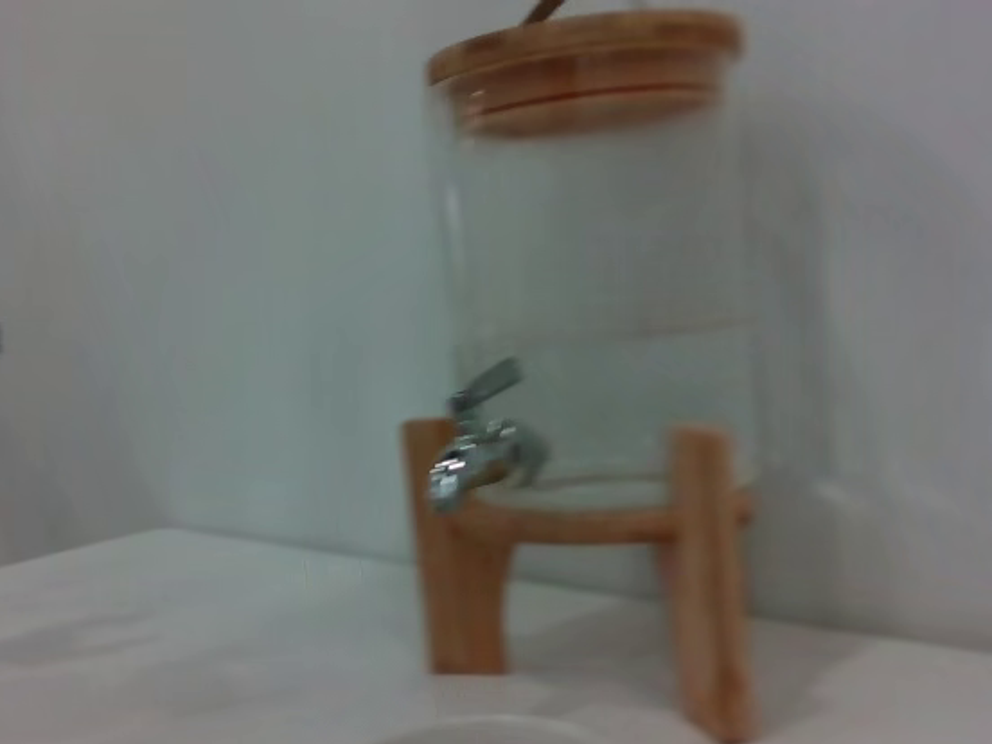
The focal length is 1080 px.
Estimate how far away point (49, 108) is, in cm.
109.8
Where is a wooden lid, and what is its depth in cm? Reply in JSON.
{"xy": [599, 35], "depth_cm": 46.8}
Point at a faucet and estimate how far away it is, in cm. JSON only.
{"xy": [491, 450], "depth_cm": 50.3}
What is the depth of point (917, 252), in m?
0.56
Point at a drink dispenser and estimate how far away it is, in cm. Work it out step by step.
Location: (586, 130)
Opposite edges: (449, 261), (742, 259)
Size in the image = sqrt((742 - 449)**2 + (261 - 259)**2) = 293 px
Physical size ~ 14.0 cm
Distance from the camera = focal length * physical size / size in the image = 1080 * 14.0 / 293 = 51.6 cm
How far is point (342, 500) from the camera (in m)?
0.91
